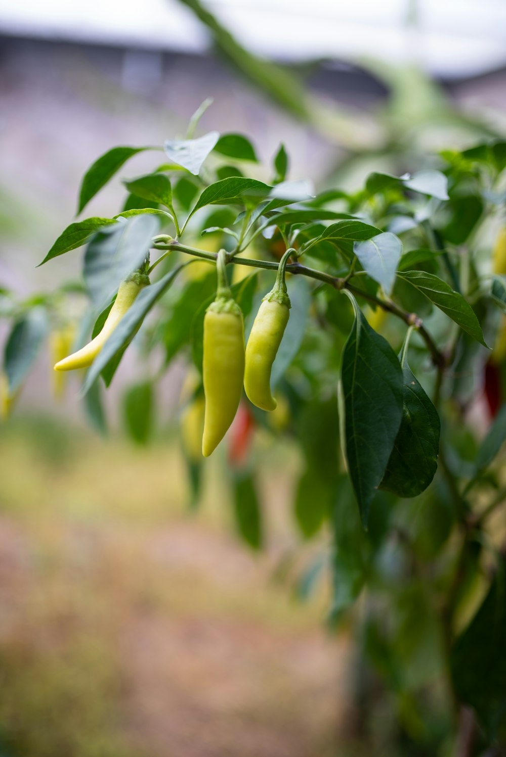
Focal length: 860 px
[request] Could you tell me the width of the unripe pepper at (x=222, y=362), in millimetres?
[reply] I'd estimate 19 mm.
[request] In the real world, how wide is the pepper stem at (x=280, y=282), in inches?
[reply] 0.2 in
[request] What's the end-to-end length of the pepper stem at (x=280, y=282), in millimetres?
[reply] Somewhere around 27 mm.
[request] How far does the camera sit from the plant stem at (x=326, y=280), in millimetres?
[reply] I'd say 456 mm.
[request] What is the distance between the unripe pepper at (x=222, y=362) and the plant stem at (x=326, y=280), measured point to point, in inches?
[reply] About 3.5 in, straight-line.
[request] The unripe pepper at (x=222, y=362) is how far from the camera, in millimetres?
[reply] It's about 402 mm away.
